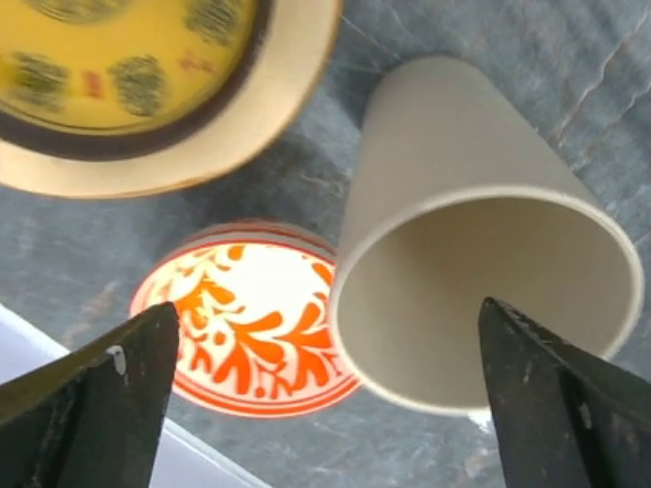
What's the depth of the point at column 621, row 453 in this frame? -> 3.0 inches
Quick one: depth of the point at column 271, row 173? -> 11.5 inches
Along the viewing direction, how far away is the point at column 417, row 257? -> 9.2 inches
